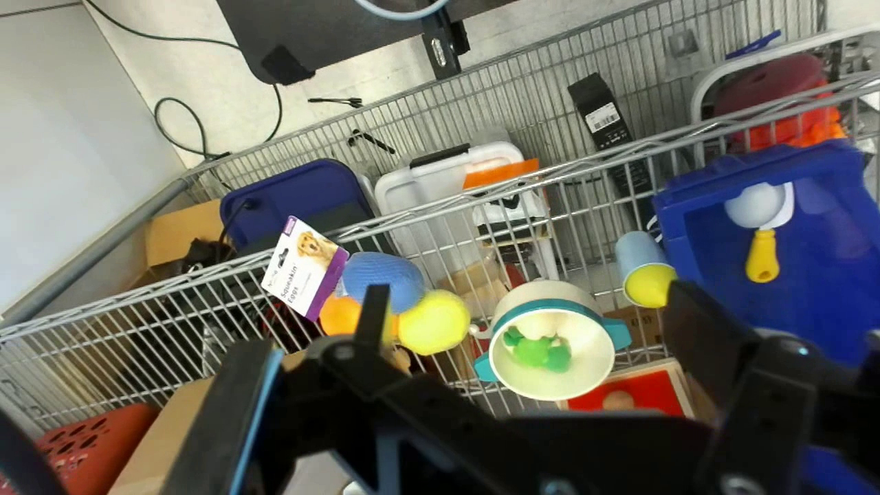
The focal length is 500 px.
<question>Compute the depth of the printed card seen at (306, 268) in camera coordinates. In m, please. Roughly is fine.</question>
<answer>0.54 metres</answer>
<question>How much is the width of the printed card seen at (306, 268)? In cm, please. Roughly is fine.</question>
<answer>8 centimetres</answer>
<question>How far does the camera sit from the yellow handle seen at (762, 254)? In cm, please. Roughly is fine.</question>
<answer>46 centimetres</answer>
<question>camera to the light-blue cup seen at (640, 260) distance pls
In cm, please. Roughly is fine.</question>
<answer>44 centimetres</answer>
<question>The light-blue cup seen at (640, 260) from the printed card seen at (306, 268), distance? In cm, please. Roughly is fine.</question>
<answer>33 centimetres</answer>
